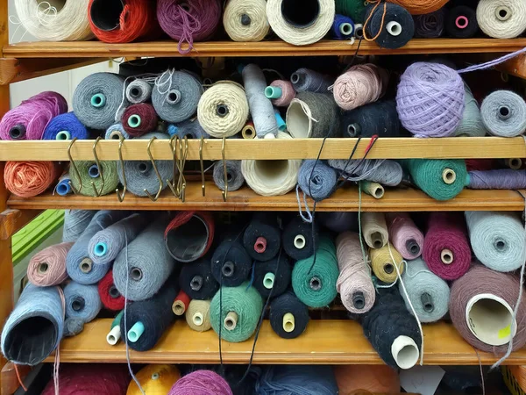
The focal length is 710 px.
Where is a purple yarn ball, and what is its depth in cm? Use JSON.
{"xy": [430, 100], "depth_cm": 143.4}
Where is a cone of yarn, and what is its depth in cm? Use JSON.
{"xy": [353, 275], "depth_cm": 156.5}
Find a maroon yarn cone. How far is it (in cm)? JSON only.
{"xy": [447, 245], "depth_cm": 157.0}
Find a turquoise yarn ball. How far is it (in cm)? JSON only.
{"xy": [318, 276], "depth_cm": 158.8}
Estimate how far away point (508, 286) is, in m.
1.524
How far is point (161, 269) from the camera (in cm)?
160.0
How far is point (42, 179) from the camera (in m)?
1.535
